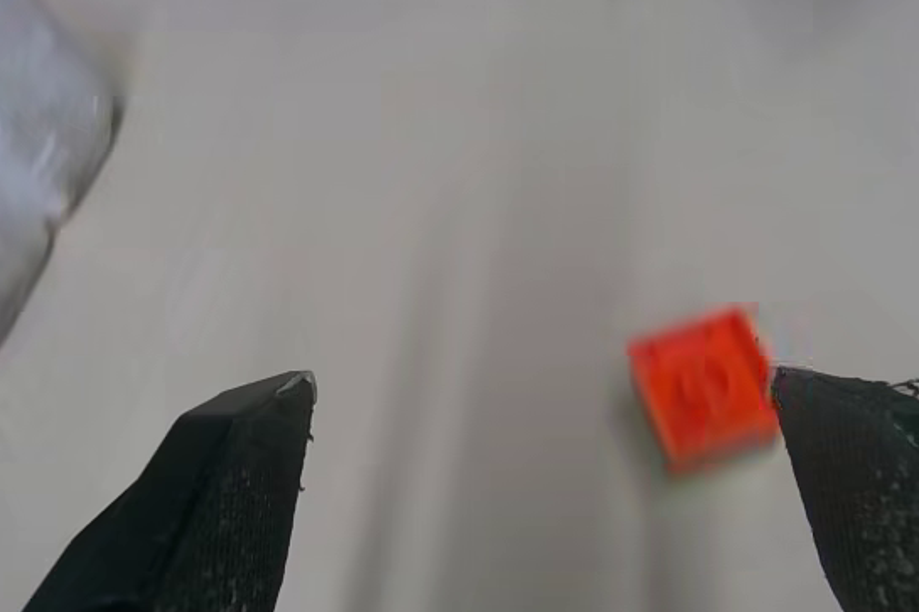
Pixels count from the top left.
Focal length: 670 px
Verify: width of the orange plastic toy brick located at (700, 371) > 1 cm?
yes

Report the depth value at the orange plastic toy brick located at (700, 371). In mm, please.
~164 mm

